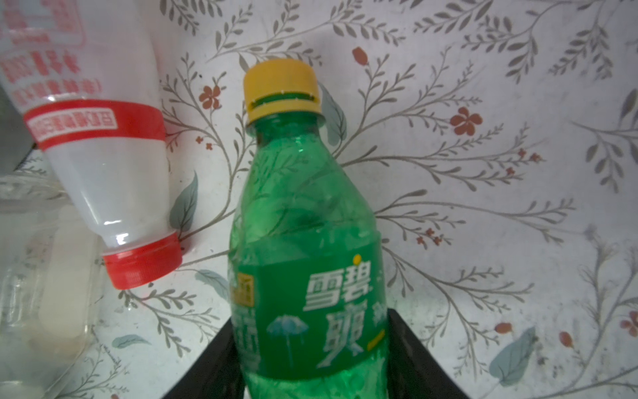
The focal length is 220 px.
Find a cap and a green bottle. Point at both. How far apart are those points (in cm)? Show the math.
Cap: pixel (136, 266), depth ≈ 10.2 cm
Green bottle: pixel (331, 338), depth ≈ 6.1 cm
Gap in the image plane ≈ 8.7 cm
Depth gap = 10.2 - 6.1 = 4.1 cm
Straight-line distance = √(gap in the image plane² + depth gap²) = √(8.7² + 4.1²) = 9.6 cm
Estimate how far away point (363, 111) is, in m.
0.119
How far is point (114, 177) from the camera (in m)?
0.095
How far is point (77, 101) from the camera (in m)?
0.084
